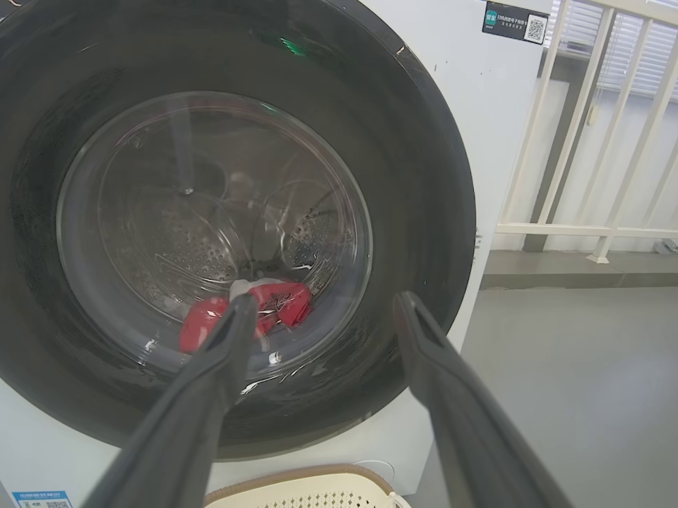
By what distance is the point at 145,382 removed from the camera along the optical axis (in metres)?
0.361

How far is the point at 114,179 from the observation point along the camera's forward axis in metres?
0.339

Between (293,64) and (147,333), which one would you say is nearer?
(293,64)

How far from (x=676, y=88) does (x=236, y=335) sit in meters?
2.005

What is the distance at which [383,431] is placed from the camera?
48.2 cm

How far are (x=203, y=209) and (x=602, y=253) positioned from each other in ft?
5.875

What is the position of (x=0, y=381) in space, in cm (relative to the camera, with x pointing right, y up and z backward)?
(-36.0, -13.5, -33.0)

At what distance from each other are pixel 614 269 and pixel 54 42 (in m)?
1.916

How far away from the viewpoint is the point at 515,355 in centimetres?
101.7

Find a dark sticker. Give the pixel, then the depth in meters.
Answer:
(514,22), 0.315 meters

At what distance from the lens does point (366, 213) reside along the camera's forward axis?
34.2 centimetres

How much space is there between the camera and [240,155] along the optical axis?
36.6cm

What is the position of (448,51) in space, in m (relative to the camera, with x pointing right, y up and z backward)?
(0.097, 0.180, -0.312)

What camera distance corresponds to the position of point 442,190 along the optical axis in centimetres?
30.8

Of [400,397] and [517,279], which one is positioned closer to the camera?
[400,397]

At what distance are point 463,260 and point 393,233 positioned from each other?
2.86 inches

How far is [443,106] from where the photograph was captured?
27.8 centimetres

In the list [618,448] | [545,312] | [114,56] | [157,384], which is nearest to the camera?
[114,56]
